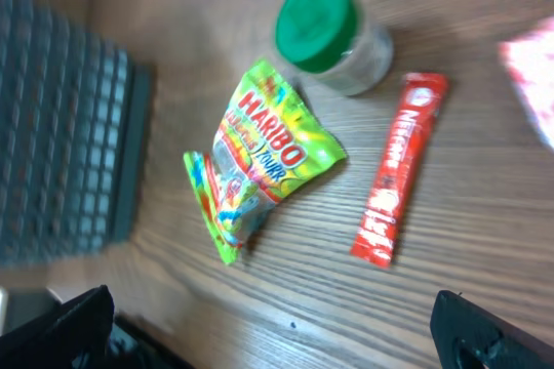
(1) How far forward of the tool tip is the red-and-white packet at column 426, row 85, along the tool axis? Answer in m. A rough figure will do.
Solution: 0.19 meters forward.
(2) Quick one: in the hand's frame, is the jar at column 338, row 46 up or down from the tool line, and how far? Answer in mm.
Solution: It's 62 millimeters up.
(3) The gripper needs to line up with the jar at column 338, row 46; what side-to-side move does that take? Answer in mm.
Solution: It comes to 46 millimeters right.
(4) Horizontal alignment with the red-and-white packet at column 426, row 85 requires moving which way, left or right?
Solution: My answer: right.
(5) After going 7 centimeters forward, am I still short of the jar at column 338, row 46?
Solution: Yep
